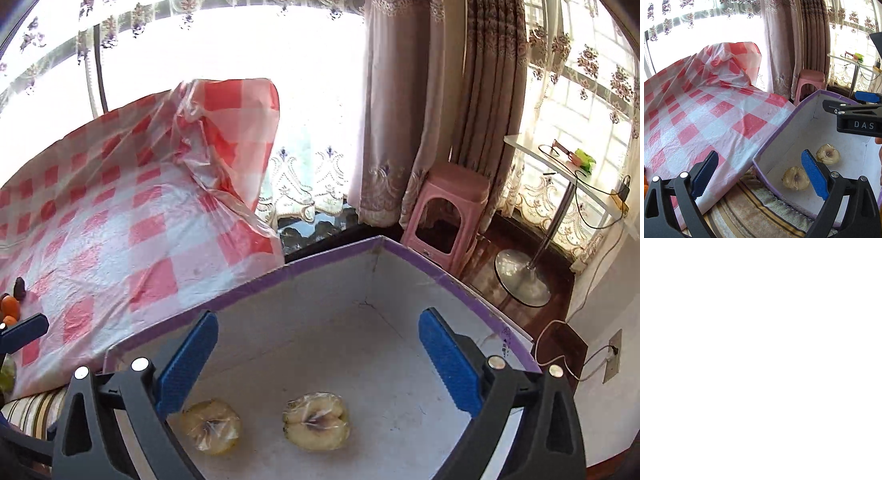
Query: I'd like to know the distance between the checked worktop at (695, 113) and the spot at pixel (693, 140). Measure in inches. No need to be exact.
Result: roughly 4 inches
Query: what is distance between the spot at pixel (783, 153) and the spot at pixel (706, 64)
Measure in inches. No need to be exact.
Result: Estimated: 17 inches.
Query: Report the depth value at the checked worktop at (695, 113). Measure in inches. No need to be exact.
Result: About 11 inches from the camera.
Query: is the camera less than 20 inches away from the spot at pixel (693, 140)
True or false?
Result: true
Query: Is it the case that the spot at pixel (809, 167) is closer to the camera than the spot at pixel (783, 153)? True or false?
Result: true
